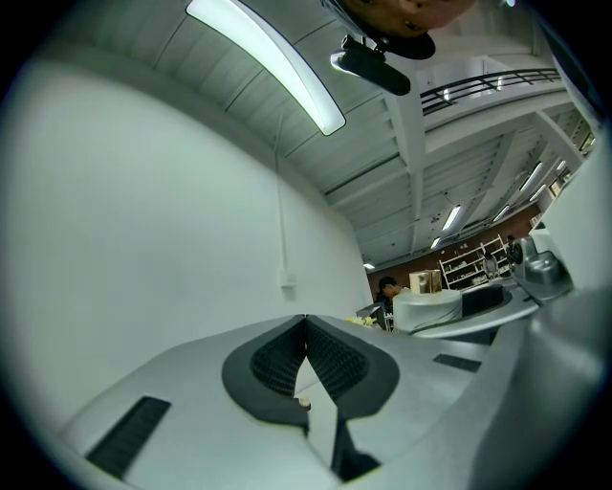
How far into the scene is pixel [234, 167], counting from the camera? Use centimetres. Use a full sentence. The camera is separated from pixel [234, 167] by 72.1 cm.
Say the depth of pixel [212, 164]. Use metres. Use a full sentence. In this image, the depth of pixel [212, 164] is roughly 0.600 m.
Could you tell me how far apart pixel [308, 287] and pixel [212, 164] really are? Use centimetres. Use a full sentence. From pixel [308, 287] to pixel [212, 164] it is 89.3 cm.
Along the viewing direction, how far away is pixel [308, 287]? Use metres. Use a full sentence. Pixel [308, 287] appears at a camera distance of 0.905 m.
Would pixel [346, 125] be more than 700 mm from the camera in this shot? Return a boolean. True
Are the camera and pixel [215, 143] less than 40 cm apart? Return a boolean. False
